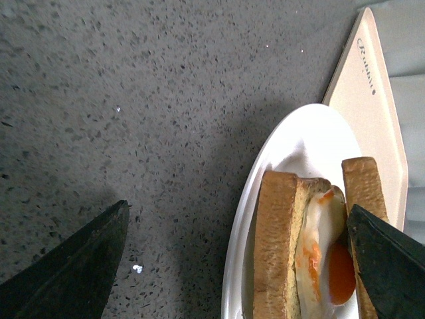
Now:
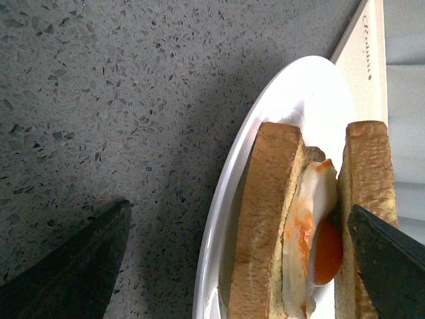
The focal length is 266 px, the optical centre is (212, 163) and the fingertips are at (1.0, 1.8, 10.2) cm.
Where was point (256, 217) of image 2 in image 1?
[267, 251]
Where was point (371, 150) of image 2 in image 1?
[364, 184]
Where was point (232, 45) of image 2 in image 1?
[234, 104]
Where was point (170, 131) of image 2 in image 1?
[190, 187]
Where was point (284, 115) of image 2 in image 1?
[286, 155]
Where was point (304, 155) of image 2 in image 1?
[306, 191]
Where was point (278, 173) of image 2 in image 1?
[282, 214]
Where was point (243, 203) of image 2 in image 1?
[256, 240]
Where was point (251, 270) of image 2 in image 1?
[268, 297]
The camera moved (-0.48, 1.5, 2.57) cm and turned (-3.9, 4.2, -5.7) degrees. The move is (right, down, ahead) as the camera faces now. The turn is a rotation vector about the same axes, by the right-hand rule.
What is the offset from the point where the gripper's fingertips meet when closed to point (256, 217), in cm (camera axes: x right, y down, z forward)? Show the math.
Same point in image 1: (267, 251)
Lens distortion: small
Corrected for the turn = (267, 251) rotated by (3.9, -4.2, 5.7) degrees = (238, 234)
Parallax in x = 238 - 256 = -18 px
Pixels from centre = 238 - 212 = 26 px
Depth = (focal length × move right - pixels from centre × move ahead) / parallax = (266 × (-0.48) - 26 × 2.57) / (-18) = (-127.68 - 66.82) / (-18) = -194.5 / (-18) = 10.8 cm
Right of the camera = (x - centre x) × depth / focal length = (256 - 212) × 10.8 / 266 = 1.8 cm
Down from the camera = (y - centre y) × depth / focal length = (217 - 163) × 10.8 / 266 = 2.2 cm
Offset = (right, down, depth) - fingertips = (1.8, 2.2, 10.8) - (1.0, 1.8, 10.2) = (0.8, 0.4, 0.6) cm
Would closing now pinch that exact spot? yes
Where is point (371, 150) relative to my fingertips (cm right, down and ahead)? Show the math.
Same point in image 1: (364, 184)
Lens distortion: small
Corrected for the turn = (364, 184) rotated by (3.9, -4.2, 5.7) degrees = (337, 179)
Parallax in x = 337 - 371 = -34 px
Pixels from centre = 337 - 212 = 125 px
Depth = (focal length × move right - pixels from centre × move ahead) / parallax = (266 × (-0.48) - 125 × 2.57) / (-34) = (-127.68 - 321.25) / (-34) = -448.93 / (-34) = 13.2 cm
Right of the camera = (x - centre x) × depth / focal length = (371 - 212) × 13.2 / 266 = 7.9 cm
Down from the camera = (y - centre y) × depth / focal length = (150 - 163) × 13.2 / 266 = -0.6 cm
Offset = (right, down, depth) - fingertips = (7.9, -0.6, 13.2) - (1.0, 1.8, 10.2) = (6.9, -2.4, 3.0) cm
Would closing now pinch that exact spot? no
